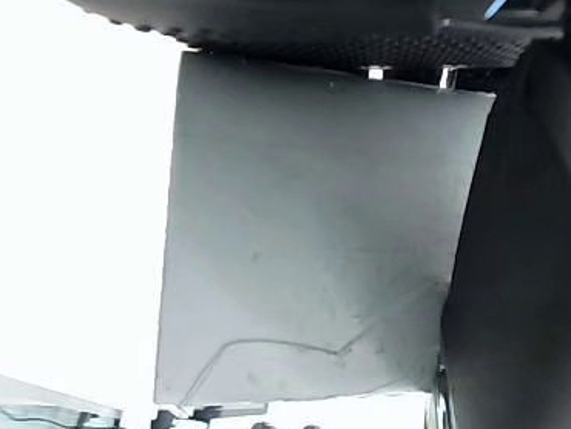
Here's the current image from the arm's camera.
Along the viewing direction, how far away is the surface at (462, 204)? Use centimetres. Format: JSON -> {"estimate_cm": 8.3}
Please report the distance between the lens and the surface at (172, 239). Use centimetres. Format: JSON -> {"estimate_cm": 8.2}
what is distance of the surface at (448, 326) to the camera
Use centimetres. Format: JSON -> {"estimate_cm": 7.6}
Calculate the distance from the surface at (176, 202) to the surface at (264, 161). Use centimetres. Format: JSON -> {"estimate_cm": 1.6}
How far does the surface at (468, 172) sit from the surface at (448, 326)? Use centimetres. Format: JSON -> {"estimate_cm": 2.9}
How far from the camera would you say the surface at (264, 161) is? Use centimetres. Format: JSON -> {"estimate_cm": 8.2}
